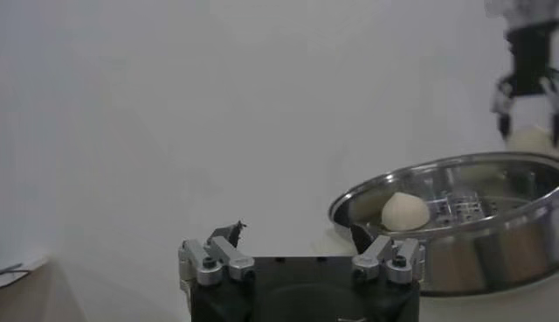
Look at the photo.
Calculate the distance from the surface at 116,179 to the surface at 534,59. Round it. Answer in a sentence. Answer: In the real scene, the surface at 116,179 and the surface at 534,59 are separated by 83 cm, point to point.
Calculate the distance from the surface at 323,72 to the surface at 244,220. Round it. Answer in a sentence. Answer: In the real scene, the surface at 323,72 and the surface at 244,220 are separated by 40 cm, point to point.
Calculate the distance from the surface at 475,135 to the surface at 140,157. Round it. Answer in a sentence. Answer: In the real scene, the surface at 475,135 and the surface at 140,157 are separated by 81 cm, point to point.
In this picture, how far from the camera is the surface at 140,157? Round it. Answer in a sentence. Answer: The surface at 140,157 has a depth from the camera of 66 cm.
